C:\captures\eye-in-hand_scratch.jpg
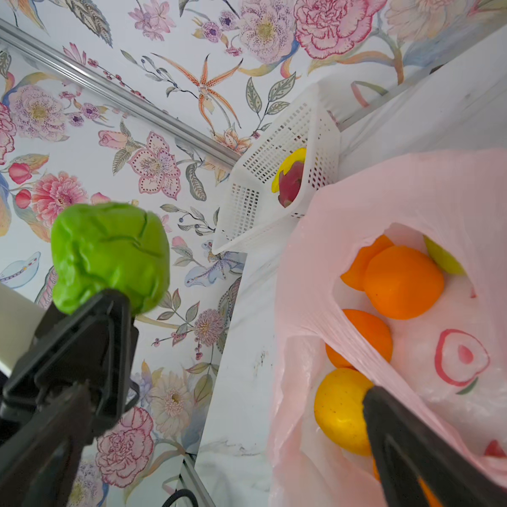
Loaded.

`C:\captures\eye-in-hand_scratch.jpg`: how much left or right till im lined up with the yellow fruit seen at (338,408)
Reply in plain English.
The left-right offset of the yellow fruit seen at (338,408) with respect to the end effector is 11.9 cm right.

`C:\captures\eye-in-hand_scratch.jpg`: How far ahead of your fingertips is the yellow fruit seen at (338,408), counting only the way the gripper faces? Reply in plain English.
Depth-wise, along the approach, the yellow fruit seen at (338,408) lies in front of the fingers by 13.3 cm.

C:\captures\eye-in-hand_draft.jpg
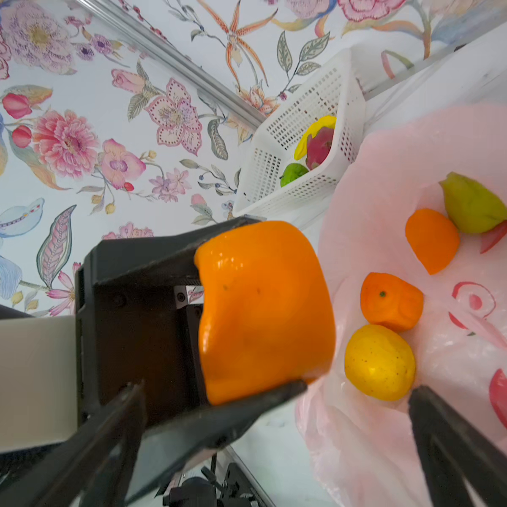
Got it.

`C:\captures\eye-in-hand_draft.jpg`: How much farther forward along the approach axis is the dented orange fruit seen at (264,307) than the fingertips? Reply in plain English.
The forward offset of the dented orange fruit seen at (264,307) from the gripper's fingertips along the tool axis is 1.2 cm.

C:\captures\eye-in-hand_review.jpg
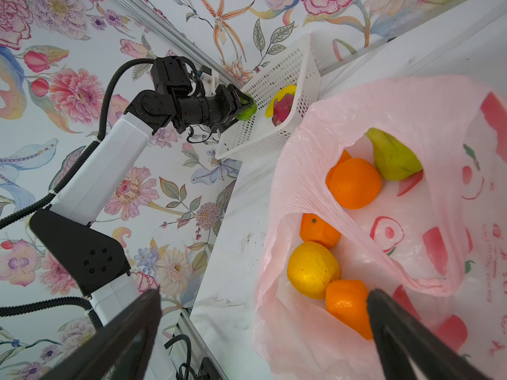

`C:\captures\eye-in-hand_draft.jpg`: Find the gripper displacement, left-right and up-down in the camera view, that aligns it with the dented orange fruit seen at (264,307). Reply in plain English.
The planar move that aligns the end effector with the dented orange fruit seen at (264,307) is 0.4 cm left and 2.9 cm up.

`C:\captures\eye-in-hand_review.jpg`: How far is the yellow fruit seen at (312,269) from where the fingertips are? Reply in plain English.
Distance from the fingertips to the yellow fruit seen at (312,269): 23.6 cm.

